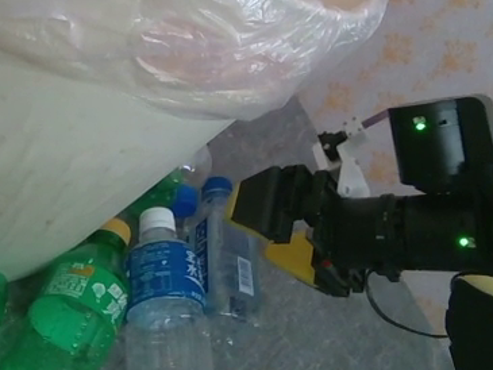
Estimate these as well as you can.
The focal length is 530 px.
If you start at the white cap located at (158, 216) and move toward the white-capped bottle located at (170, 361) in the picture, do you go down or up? Down.
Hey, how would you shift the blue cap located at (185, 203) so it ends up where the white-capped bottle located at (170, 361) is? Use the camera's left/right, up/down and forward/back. Left 0.5 in, down 3.4 in and back 5.2 in.
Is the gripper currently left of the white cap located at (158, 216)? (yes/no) No.
